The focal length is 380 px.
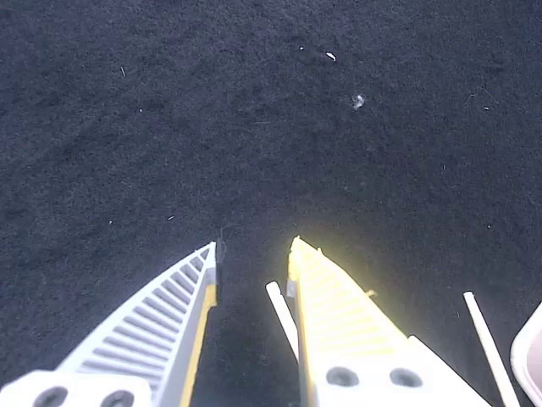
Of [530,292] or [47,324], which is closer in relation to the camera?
[47,324]

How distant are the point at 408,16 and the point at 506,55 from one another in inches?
3.30

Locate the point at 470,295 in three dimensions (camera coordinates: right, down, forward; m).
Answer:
(0.118, 0.055, 0.218)

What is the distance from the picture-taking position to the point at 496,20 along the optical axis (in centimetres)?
29.1

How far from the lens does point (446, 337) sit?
20.7 centimetres

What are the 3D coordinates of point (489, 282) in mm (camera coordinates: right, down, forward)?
(132, 49, 224)

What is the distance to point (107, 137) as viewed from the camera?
185mm

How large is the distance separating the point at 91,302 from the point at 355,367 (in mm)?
126

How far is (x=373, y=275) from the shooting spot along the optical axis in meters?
0.204

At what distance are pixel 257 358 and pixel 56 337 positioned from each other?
85mm

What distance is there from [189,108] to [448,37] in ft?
0.638

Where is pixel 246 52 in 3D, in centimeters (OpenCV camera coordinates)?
(-0.8, -8.3, 22.0)

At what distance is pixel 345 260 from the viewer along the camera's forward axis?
7.97 inches

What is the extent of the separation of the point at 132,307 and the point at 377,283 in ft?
0.459

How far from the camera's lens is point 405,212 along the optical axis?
22.1 cm

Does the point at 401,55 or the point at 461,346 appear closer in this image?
the point at 461,346

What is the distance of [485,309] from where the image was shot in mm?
218

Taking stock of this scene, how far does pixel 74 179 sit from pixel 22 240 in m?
0.033

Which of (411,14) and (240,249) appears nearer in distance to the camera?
(240,249)

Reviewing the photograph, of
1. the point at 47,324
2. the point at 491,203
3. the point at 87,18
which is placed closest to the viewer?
the point at 47,324

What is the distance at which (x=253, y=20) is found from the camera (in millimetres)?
228

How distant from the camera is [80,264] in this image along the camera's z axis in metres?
0.166

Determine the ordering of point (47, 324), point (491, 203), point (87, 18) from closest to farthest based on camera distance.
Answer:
point (47, 324) → point (87, 18) → point (491, 203)
